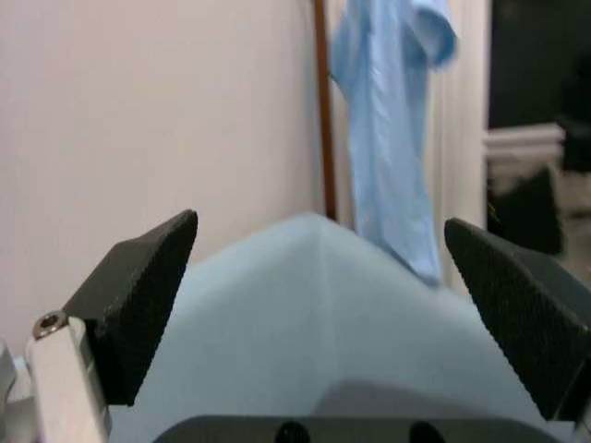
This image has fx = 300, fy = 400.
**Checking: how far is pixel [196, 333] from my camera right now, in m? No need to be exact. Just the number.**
0.51

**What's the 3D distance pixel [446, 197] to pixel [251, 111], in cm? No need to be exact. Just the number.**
71

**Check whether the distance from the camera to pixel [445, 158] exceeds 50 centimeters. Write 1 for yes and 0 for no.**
1

